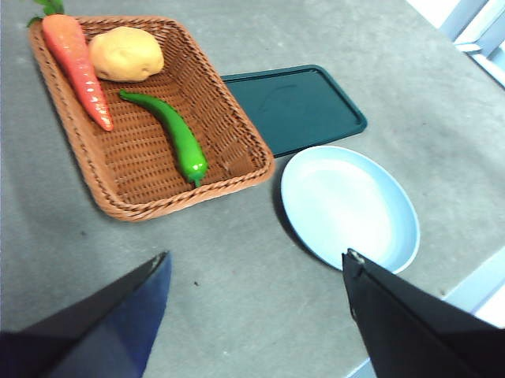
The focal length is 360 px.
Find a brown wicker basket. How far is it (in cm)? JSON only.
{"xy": [237, 134], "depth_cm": 43.6}
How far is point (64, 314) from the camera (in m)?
0.086
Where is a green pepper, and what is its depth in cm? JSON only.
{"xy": [172, 132], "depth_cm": 41.8}
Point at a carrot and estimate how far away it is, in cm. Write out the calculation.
Pixel: (77, 66)
Edge pixels: (53, 15), (110, 130)
Apparent span = √((110 − 53)² + (130 − 15)²) = 128 px
Real span ≈ 13.9 cm
Distance = focal length × real span / apparent span = 360 × 13.9 / 128 = 39.1 cm
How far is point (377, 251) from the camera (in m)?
0.468
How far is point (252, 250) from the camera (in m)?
0.411
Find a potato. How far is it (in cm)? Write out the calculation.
Pixel: (125, 53)
Edge pixels: (93, 67), (159, 43)
Apparent span = √((159 − 93)² + (67 − 43)²) = 70 px
Real span ≈ 8.5 cm
Distance = focal length × real span / apparent span = 360 × 8.5 / 70 = 43.7 cm
